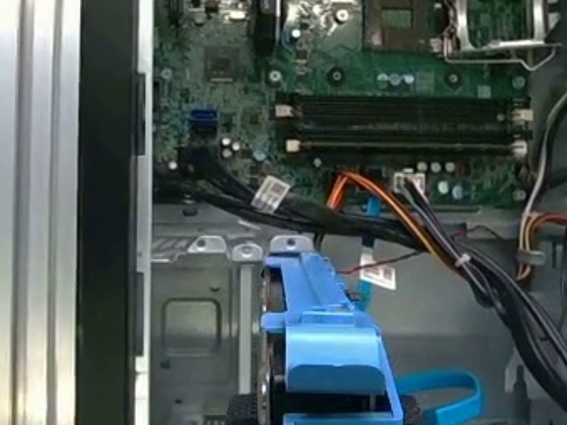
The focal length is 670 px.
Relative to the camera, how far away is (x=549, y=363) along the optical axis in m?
0.321

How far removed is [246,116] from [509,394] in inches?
9.85

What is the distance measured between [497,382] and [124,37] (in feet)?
1.094

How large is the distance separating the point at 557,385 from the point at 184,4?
0.962 feet

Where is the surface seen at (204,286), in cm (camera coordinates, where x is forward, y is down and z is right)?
(42.0, 4.6, -4.9)

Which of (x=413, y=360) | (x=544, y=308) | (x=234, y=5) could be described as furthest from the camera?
(x=413, y=360)

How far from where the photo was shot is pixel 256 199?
343 millimetres

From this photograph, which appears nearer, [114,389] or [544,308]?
[114,389]

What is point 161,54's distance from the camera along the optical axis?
1.311 ft

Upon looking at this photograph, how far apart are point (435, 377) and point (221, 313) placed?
15.9 centimetres

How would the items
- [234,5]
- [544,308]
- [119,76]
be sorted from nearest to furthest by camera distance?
[119,76] → [544,308] → [234,5]

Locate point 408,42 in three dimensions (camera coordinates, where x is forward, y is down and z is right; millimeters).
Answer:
(412, -107, 79)

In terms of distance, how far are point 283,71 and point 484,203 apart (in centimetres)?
15.3

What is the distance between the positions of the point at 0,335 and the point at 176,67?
0.199m

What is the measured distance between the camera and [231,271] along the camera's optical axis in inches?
16.58

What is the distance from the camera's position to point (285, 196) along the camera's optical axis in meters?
0.342

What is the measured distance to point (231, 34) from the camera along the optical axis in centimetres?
40.4

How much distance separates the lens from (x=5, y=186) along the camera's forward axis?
41.3 cm

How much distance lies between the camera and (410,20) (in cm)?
41.4

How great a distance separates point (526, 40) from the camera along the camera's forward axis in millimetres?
398

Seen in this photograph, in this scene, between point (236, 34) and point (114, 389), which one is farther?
point (236, 34)

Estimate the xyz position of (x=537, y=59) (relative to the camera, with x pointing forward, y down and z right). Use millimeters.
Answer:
(402, -94, 156)
